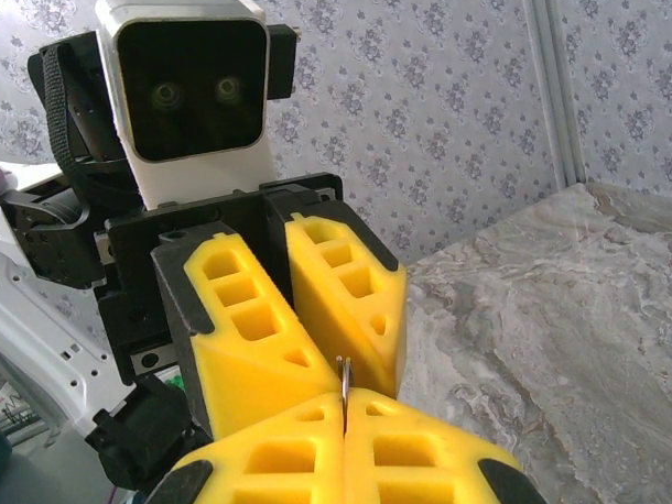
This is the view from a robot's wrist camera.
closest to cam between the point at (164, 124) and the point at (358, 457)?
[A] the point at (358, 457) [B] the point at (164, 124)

[A]

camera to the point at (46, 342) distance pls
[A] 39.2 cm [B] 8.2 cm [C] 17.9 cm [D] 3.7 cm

[A]

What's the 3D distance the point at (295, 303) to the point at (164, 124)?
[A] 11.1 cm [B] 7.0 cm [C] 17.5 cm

[B]

